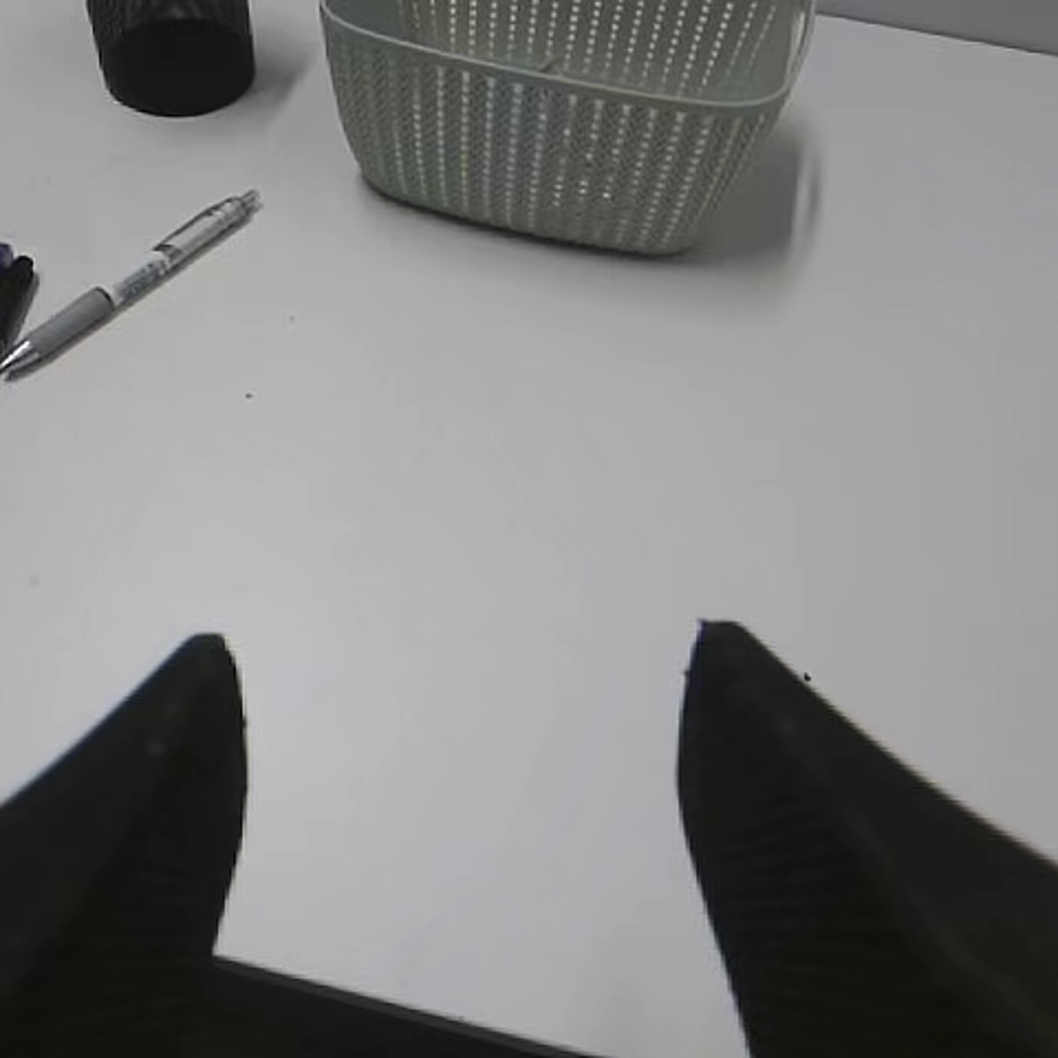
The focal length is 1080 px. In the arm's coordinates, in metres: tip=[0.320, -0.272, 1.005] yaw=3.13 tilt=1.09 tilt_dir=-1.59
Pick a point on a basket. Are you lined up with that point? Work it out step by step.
Basket: pixel (565, 113)
Where the gripper would land if lowered straight down: below the image
Gap right in the image ≈ 0.046 m
Gap up in the image ≈ 0.329 m
Image right, in the arm's axes = (cos(yaw), sin(yaw)) = (cos(3.13), sin(3.13)) = (-1.000, 0.012)
Image up, in the arm's axes = (-sin(yaw), cos(yaw)) = (-0.012, -1.000)
Move = gap right * image right + gap up * image up = 0.046 * (-1.000, 0.012) + 0.329 * (-0.012, -1.000) = (-0.050, -0.328) m
Goal = tip + move = (0.320, -0.272) + (-0.050, -0.328) = (0.270, -0.600) m
Length of the move = sqrt((-0.050)^2 + (-0.328)^2) = 0.332 m
Lined up (within 0.02 m)? 0.332 >= 0.02, so no
